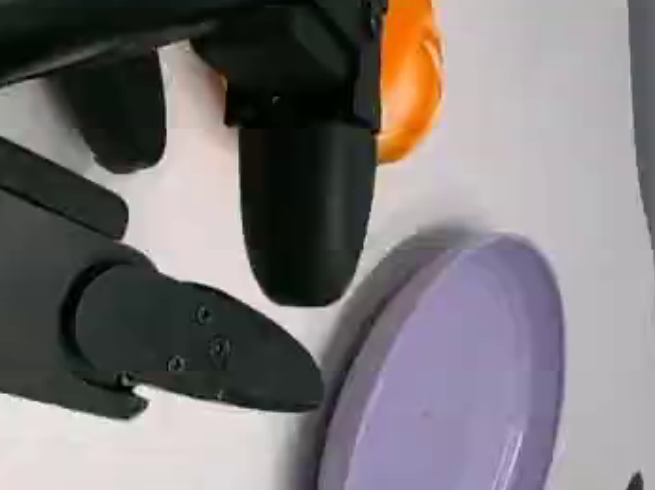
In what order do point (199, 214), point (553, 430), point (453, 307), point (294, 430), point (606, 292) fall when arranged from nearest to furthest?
point (199, 214) → point (294, 430) → point (453, 307) → point (553, 430) → point (606, 292)

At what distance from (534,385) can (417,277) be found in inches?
5.99

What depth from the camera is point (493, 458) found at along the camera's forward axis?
0.403m

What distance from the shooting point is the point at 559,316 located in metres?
0.389

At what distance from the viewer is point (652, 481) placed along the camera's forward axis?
66.7 centimetres

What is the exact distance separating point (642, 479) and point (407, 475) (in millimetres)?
382

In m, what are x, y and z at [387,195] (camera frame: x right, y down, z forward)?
(0.023, -0.020, 0.296)

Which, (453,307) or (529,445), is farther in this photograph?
(529,445)

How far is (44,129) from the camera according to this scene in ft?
0.581

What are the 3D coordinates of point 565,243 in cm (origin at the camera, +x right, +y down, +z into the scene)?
(13.7, -0.2, 44.3)

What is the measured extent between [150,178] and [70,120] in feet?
0.099

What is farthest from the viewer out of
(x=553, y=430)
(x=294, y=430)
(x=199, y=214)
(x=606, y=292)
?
(x=606, y=292)

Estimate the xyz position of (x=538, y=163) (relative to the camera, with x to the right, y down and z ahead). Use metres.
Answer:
(0.110, -0.044, 0.399)

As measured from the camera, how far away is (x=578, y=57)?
0.419 metres

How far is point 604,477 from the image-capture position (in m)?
0.564

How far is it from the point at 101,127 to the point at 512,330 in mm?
274

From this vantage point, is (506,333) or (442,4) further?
(506,333)

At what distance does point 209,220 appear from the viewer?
0.226m

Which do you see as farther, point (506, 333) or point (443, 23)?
point (506, 333)

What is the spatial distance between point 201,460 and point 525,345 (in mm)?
213

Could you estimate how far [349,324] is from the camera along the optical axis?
0.290 m

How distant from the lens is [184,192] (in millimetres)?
216
